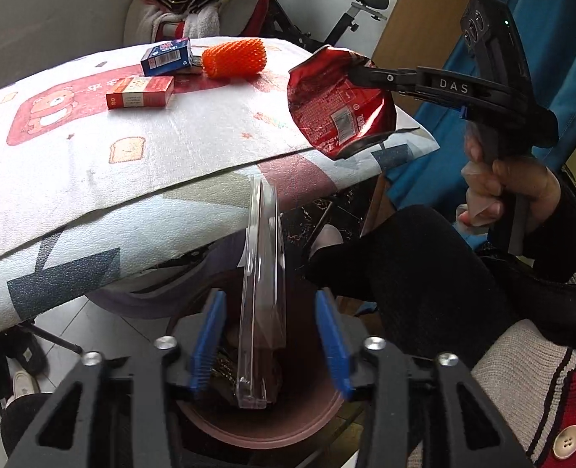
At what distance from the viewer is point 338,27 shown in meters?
1.043

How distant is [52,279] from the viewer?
13.7 centimetres

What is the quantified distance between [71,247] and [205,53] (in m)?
0.347

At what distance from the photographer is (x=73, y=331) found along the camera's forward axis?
469mm

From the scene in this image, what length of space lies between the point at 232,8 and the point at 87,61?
762 millimetres

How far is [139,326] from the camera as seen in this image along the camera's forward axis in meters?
0.549

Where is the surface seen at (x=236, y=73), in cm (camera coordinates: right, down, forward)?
(-8.3, -27.2, 37.1)

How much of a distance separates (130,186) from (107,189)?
24 mm

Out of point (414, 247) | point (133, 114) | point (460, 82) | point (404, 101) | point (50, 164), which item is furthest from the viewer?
point (404, 101)

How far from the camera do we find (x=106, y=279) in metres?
0.163

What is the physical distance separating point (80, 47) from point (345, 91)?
132.3 cm

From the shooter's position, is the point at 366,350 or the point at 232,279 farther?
the point at 232,279

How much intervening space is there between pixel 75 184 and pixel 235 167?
167 mm

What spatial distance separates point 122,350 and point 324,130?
64.9cm

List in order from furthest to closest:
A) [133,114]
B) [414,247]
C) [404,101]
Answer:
[404,101]
[414,247]
[133,114]

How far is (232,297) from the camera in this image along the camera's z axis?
15.53 inches

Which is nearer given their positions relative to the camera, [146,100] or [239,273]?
[146,100]

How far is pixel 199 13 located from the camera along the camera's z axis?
71.7 centimetres

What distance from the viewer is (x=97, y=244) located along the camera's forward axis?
0.167 metres

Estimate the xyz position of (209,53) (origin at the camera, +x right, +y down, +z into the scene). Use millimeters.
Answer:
(-119, -285, 321)

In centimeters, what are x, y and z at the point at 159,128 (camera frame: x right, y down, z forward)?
(-14.8, -12.3, 25.5)

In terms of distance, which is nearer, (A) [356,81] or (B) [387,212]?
(A) [356,81]

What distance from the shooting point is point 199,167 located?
0.237 meters
